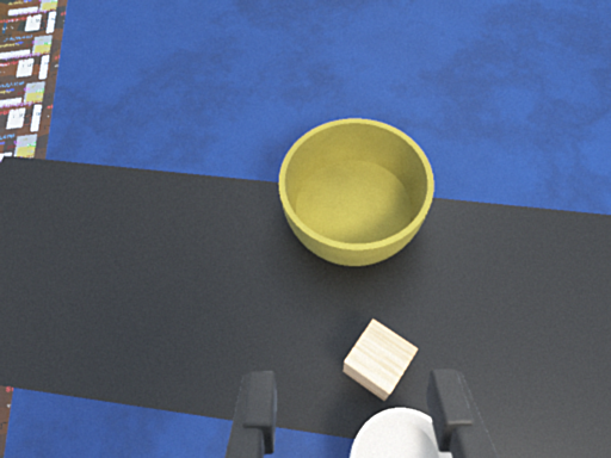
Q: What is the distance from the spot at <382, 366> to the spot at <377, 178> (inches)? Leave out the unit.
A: 6.6
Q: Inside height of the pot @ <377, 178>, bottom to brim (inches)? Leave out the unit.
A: 1.7
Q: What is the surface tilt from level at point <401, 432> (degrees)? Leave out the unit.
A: 0
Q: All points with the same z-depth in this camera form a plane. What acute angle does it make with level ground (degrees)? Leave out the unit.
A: 27
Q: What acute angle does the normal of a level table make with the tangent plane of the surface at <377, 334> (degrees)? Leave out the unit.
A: 90
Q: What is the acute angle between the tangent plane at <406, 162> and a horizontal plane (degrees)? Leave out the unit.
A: 84
